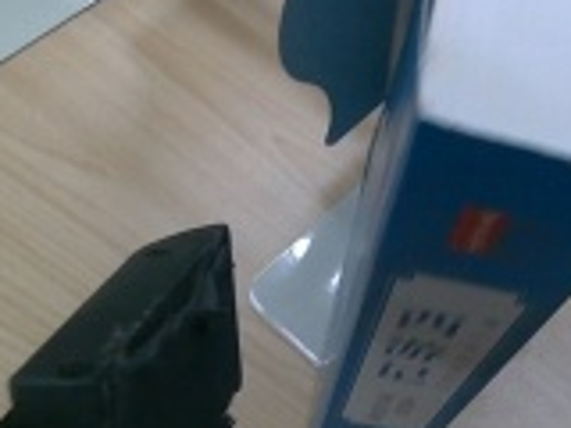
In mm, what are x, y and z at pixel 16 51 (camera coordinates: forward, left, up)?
(379, 118, 73)

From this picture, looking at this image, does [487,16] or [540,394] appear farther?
[540,394]

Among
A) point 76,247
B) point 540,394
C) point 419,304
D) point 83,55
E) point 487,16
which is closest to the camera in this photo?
point 487,16

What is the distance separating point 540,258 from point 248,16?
320mm

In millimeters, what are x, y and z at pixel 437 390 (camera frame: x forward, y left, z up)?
(150, -30, -35)

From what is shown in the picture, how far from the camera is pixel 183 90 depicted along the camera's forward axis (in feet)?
1.222

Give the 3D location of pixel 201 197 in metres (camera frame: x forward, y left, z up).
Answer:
(0.347, 0.034, 0.007)

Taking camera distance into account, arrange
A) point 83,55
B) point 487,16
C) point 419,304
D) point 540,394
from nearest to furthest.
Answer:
point 487,16, point 419,304, point 540,394, point 83,55

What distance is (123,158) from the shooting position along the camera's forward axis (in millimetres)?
355

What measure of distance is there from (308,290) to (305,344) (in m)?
0.023

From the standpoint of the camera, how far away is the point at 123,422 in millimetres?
69

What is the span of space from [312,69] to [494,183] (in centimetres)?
20.4

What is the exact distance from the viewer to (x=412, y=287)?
0.110 meters

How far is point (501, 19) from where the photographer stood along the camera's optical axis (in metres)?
0.083

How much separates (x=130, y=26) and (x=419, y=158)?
32.9 cm

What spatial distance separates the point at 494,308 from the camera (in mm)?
111

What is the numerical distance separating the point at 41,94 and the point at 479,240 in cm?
30.9

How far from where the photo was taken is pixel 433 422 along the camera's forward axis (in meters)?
0.173

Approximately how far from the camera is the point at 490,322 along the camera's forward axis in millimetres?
116

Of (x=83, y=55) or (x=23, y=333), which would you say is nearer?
(x=23, y=333)

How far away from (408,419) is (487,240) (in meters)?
0.088

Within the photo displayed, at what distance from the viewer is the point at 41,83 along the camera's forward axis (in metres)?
0.372
